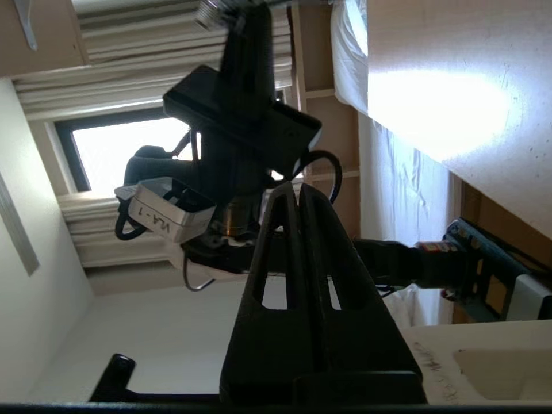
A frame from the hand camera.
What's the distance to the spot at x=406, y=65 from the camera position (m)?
Looks like 0.835 meters.
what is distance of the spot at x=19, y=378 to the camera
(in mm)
2017 millimeters or so.
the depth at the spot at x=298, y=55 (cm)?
Approximately 227.6 centimeters.
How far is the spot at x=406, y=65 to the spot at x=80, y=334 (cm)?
I get 260.6 centimeters.
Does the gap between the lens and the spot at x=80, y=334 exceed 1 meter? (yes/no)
Yes
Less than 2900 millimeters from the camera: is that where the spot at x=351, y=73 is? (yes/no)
Yes
